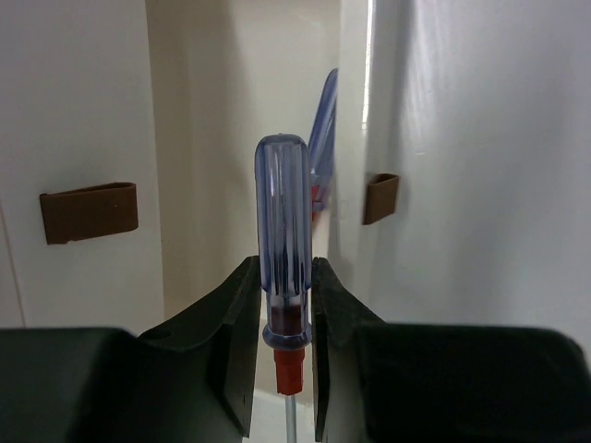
**Question:** For a two-finger grasp, how wide is the small brown tab handle at (x=97, y=211), in mm? Number only.
**Answer:** 20

**Question:** The small brown tab handle at (x=97, y=211) is how far from the camera, in mm? Number only.
**Answer:** 148

